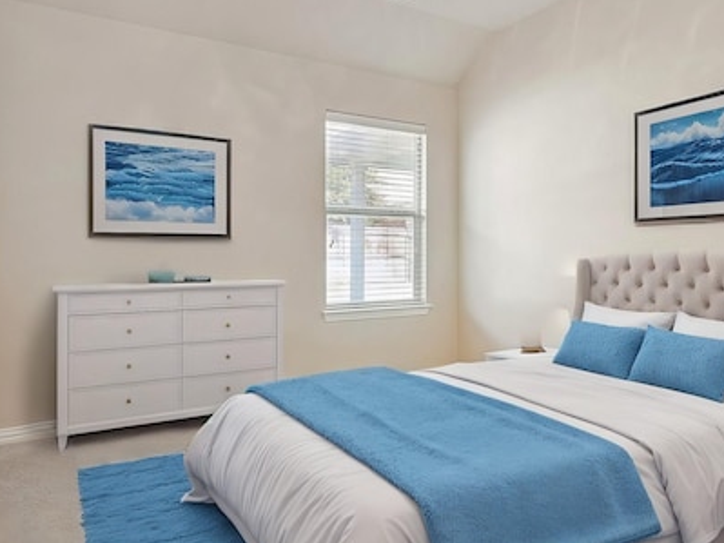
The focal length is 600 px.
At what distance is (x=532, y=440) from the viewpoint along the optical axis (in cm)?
200

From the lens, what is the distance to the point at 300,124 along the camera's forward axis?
4774 millimetres

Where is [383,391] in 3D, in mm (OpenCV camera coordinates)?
(107, 537, 2723)

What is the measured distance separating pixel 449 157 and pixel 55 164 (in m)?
3.09

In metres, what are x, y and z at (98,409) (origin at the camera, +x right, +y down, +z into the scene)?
(-1.58, 0.83, 3.84)

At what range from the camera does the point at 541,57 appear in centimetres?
436

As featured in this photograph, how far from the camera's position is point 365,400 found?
8.44 feet

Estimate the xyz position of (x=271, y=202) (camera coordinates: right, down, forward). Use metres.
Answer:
(-0.68, -0.54, 4.70)

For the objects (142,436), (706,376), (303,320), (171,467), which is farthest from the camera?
(303,320)

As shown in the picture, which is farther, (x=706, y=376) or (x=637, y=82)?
(x=637, y=82)

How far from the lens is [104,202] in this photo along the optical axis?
412 centimetres

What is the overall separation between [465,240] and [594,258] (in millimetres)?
1550

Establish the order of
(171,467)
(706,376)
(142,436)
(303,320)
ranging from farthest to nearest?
(303,320), (142,436), (171,467), (706,376)

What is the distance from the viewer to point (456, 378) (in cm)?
303

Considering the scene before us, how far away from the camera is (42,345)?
4028 millimetres

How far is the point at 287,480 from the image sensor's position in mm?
2038

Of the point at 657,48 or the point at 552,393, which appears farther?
the point at 657,48

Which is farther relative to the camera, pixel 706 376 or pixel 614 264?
pixel 614 264

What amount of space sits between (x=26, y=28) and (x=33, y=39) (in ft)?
0.23

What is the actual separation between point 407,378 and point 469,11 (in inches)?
119

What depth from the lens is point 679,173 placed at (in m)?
3.37

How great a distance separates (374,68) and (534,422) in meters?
3.63

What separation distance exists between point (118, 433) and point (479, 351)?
285 centimetres
